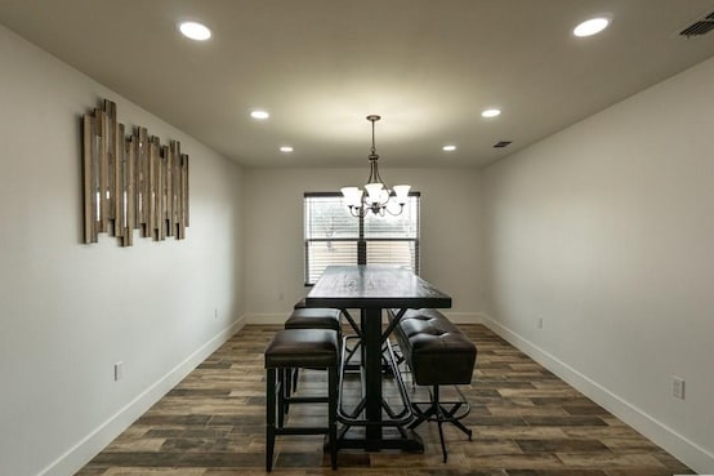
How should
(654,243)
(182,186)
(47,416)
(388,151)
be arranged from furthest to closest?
(388,151), (182,186), (654,243), (47,416)

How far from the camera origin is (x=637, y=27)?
1.80m

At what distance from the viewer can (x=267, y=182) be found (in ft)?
18.5

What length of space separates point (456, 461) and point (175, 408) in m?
2.14

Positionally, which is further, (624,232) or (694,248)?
(624,232)

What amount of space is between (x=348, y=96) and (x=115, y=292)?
208cm

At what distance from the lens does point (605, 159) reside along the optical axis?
2996 millimetres

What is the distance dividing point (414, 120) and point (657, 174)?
5.75 feet

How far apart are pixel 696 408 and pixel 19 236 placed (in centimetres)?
376

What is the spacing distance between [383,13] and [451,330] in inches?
74.7

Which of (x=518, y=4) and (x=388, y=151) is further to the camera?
(x=388, y=151)

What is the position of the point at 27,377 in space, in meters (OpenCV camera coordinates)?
(-1.64, 0.69, 1.91)

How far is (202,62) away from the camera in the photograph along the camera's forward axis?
2154 millimetres

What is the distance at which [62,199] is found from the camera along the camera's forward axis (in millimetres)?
2140

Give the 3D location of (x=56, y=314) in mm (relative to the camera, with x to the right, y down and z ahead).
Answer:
(-1638, 415, 2088)

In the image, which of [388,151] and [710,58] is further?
[388,151]

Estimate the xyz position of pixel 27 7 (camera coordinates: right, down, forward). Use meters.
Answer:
(-1.39, -0.97, 1.64)

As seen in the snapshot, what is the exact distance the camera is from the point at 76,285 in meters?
2.24

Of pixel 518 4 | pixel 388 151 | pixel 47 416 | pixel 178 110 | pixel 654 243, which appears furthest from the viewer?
pixel 388 151

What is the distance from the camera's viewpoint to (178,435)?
8.52 feet

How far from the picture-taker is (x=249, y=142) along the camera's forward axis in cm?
403

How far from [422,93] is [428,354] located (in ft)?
5.61

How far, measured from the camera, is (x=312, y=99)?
2752mm
